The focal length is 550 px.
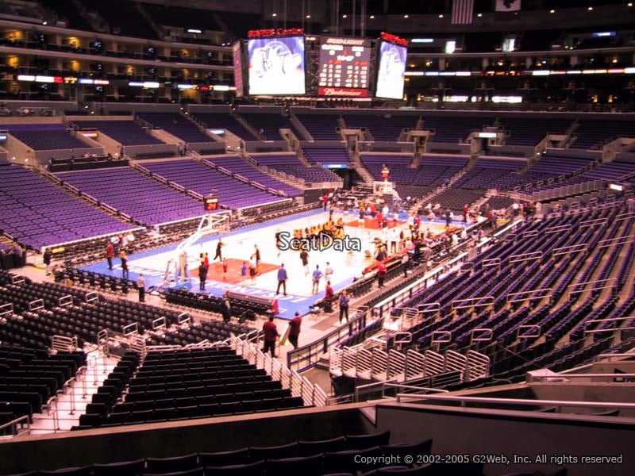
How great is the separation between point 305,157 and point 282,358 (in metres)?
39.9

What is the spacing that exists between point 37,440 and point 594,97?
191 ft

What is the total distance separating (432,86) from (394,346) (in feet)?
173

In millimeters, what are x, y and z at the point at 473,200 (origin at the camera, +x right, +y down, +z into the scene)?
(12542, -3032, 43906)

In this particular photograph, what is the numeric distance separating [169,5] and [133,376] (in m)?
51.8

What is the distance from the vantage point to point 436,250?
90.5 ft

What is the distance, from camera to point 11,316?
56.4 ft

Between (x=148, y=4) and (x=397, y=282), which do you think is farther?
(x=148, y=4)

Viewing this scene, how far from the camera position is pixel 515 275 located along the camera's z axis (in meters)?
18.5

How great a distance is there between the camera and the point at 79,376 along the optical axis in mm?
12469

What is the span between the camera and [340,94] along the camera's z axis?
3272cm

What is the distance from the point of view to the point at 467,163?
51.3 m

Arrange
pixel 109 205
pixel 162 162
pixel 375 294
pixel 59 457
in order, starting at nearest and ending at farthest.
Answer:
pixel 59 457, pixel 375 294, pixel 109 205, pixel 162 162

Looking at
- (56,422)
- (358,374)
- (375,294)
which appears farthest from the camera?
(375,294)

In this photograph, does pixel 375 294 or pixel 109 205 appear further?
pixel 109 205

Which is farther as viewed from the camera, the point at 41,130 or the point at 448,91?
the point at 448,91

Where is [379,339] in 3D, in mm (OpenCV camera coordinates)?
(1574, 2589, 13969)

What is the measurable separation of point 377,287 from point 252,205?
1915cm

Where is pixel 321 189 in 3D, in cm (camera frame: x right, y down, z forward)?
(31, -425, 4756)

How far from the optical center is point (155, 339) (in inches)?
628

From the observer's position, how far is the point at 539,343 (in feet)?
37.4

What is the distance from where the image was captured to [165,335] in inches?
641

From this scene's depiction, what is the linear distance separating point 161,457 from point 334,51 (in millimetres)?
29637
